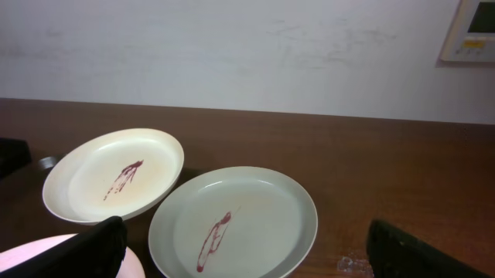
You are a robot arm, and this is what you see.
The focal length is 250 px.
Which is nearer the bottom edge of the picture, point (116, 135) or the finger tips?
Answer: The finger tips.
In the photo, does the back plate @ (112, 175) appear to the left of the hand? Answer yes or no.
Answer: Yes.
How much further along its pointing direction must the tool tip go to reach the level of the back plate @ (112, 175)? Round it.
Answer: 24 centimetres.
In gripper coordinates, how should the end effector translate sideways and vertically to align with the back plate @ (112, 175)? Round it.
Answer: 20 centimetres left; 13 centimetres down.
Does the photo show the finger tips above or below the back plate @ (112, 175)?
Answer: Below.
